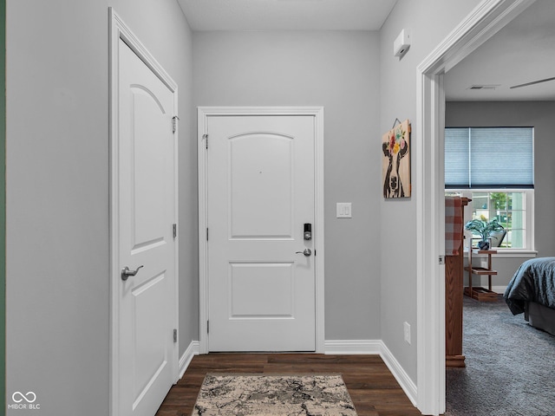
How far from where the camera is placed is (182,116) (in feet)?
9.16

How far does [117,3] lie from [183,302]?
6.47 ft

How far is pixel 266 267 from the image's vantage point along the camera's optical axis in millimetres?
3125

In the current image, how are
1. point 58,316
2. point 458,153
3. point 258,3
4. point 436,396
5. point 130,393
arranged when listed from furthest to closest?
point 458,153 → point 258,3 → point 436,396 → point 130,393 → point 58,316

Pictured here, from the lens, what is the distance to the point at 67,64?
1263 mm

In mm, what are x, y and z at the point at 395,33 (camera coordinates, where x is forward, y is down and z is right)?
(2707, -1273, 862)

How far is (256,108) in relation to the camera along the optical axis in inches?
122

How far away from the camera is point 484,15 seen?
4.96 feet

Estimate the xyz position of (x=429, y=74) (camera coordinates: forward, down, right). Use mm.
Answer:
(2180, -786, 893)

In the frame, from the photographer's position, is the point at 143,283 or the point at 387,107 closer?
the point at 143,283

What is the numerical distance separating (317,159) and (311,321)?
1.36 metres

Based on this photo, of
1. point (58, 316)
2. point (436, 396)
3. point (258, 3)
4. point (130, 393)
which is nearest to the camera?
point (58, 316)

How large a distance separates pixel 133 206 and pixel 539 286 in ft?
12.7

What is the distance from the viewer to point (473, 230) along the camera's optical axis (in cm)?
534

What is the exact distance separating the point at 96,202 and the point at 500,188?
18.4 feet

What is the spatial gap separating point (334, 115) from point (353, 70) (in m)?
0.41

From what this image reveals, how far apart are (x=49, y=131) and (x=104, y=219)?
482mm

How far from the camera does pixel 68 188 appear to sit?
1263 millimetres

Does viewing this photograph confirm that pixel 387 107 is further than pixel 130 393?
Yes

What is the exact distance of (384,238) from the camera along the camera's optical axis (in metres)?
3.02

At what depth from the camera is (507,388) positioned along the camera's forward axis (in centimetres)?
252

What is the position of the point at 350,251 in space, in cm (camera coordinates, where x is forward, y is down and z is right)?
(314, 37, 62)

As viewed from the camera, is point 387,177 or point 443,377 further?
point 387,177
